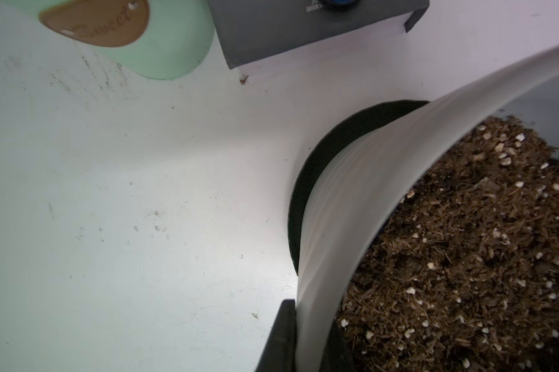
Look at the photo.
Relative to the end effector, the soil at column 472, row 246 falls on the right.
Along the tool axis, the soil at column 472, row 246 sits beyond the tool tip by 4.9 cm.
